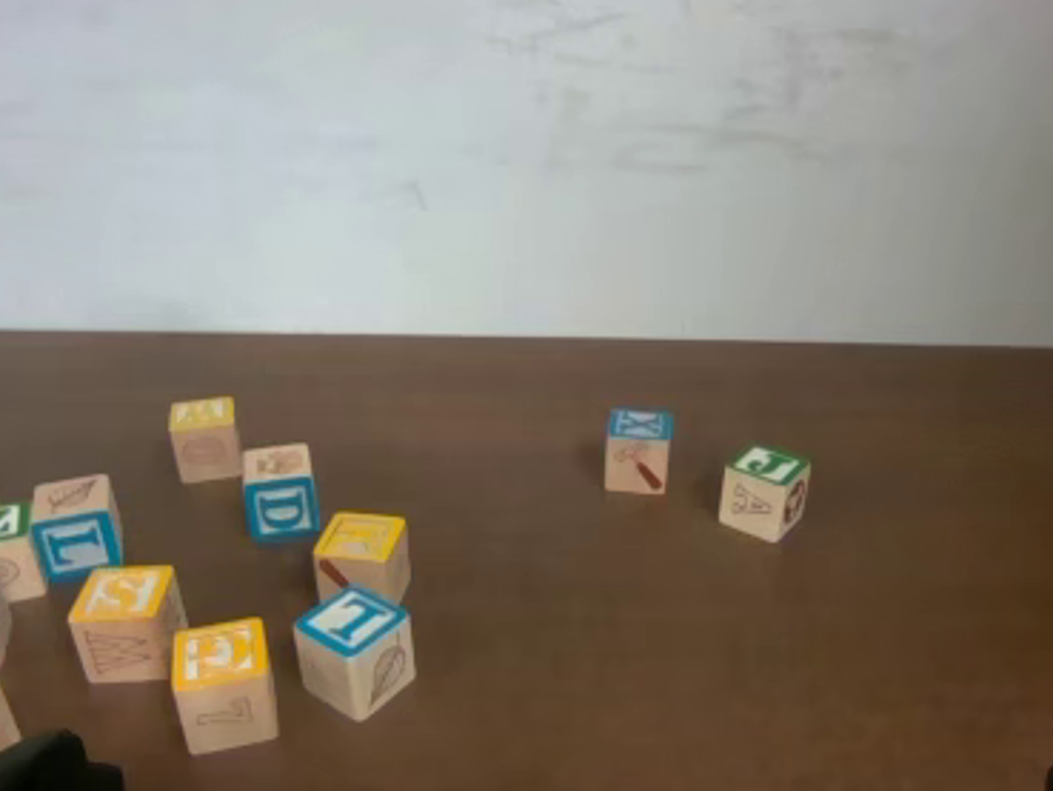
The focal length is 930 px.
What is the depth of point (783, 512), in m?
0.42
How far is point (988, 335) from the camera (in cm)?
63.1
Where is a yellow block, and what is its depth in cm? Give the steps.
Location: (221, 652)
Edges: (174, 663), (264, 646)
Size in pixels = √((264 − 174)² + (663 − 646)²) = 92 px
Real size ≈ 2.9 cm
Depth = focal length × real size ÷ size in pixels = 930 × 2.9 ÷ 92 = 29.3 cm
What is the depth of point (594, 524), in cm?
44.1
